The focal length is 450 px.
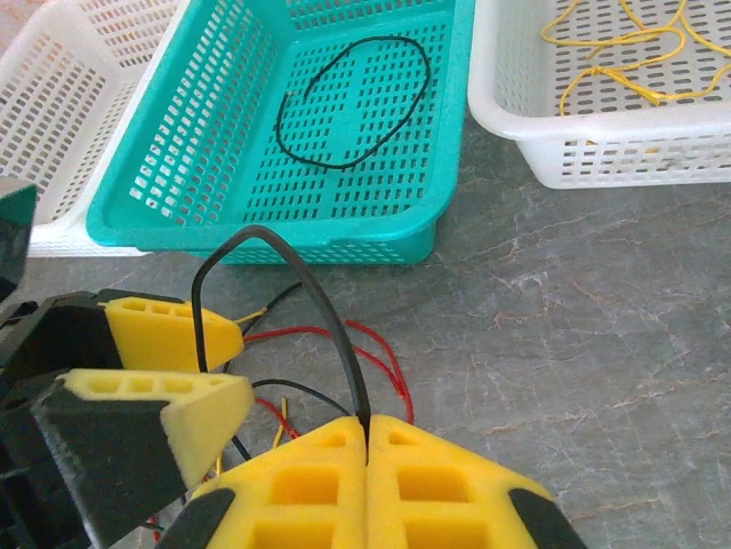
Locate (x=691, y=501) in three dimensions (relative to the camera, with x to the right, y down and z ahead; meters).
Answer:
(0.161, 0.115, 0.221)

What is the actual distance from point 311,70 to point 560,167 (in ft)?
1.00

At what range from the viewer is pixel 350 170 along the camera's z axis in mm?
389

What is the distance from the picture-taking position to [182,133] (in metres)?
0.38

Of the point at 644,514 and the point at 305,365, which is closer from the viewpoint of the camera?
the point at 644,514

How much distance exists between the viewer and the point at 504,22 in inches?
11.13

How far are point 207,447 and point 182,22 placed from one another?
0.39m

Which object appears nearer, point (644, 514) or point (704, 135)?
point (704, 135)

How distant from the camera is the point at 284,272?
1.209ft

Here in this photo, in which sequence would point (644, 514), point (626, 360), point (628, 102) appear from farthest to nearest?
point (628, 102) > point (626, 360) > point (644, 514)

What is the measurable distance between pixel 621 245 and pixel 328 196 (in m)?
0.23

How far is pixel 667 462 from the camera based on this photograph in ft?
0.76

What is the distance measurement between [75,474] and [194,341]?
3.26 inches

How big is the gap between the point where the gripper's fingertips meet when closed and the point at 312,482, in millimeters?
24

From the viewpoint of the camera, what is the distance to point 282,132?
44.2cm

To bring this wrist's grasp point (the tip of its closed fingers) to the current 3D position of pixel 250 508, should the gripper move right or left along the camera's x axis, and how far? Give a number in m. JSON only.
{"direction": "left", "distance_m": 0.016}

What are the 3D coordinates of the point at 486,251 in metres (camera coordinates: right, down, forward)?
(0.082, -0.014, 0.318)

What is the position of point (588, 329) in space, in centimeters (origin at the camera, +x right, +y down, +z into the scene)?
(13.4, 3.6, 27.2)

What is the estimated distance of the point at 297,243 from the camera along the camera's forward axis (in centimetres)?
24.0

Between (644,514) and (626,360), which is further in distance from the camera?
(626,360)

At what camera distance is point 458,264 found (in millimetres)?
320

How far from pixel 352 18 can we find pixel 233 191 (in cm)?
22.6

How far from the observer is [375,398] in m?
0.30

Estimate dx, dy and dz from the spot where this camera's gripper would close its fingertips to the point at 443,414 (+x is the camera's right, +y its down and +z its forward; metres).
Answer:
(0.046, 0.055, 0.185)

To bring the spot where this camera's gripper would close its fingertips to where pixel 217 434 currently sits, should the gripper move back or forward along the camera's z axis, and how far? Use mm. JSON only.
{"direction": "forward", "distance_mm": 70}

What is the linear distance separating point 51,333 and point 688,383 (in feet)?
1.04

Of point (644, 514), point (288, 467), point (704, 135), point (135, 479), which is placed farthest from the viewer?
point (644, 514)
